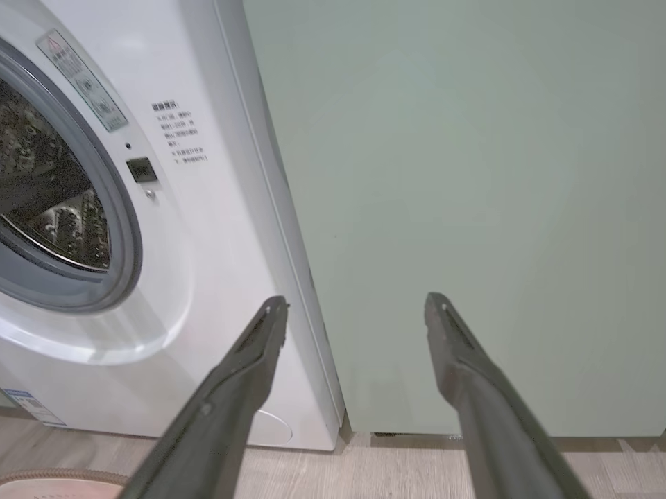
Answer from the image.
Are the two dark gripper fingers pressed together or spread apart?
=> The gripper fingers are spread apart.
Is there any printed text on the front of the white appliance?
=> Yes, there is.
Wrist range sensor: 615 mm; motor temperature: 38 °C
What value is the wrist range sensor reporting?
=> The wrist range sensor is reporting 615 mm.
Order pixel <349, 321> and pixel <211, 213> by distance to the camera: which is closest?
=> pixel <211, 213>
Report the depth value at pixel <547, 269>. Answer in millimetres. Roughly is fine. Just the number.
=> 285
Is the white washing machine near <200, 243> in front of pixel <316, 52>, as seen from the camera? True or false?
=> false
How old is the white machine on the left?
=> Can't tell from the photo.
